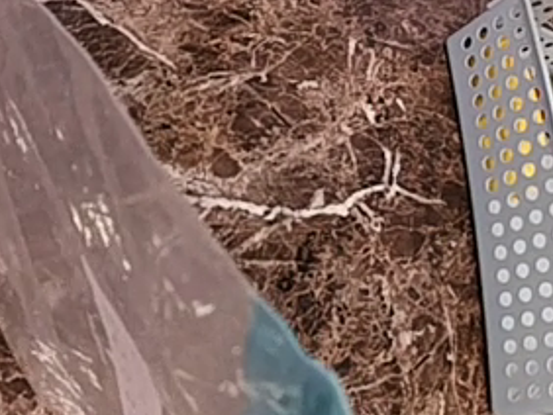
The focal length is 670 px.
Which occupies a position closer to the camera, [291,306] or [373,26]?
[291,306]

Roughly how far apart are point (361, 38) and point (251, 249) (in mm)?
170

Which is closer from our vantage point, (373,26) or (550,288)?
(550,288)

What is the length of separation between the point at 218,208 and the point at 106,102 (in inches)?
2.95

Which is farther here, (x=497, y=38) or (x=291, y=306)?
(x=497, y=38)

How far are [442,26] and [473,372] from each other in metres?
0.247

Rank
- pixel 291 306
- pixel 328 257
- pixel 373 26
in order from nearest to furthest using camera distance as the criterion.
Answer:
pixel 291 306 → pixel 328 257 → pixel 373 26

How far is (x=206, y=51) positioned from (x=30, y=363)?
0.184 metres

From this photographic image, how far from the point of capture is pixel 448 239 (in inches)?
16.54

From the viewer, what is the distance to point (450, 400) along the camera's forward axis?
388mm

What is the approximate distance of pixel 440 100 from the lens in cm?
45.1

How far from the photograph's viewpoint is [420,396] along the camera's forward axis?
375 mm

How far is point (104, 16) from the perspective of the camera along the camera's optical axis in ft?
1.045

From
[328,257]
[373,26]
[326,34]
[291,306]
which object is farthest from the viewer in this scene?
[373,26]

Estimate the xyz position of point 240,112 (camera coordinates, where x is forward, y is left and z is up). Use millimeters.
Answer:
(351, 19, 50)

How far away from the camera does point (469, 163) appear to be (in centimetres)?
44.0

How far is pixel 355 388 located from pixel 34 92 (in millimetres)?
221

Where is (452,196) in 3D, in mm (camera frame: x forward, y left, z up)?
(433, -115, 6)

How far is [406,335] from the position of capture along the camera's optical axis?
38.0cm

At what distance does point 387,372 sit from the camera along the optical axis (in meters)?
0.365

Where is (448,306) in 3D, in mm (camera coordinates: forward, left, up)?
(406, -106, -62)

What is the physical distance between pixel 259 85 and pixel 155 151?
0.257 feet

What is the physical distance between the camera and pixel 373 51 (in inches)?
16.71
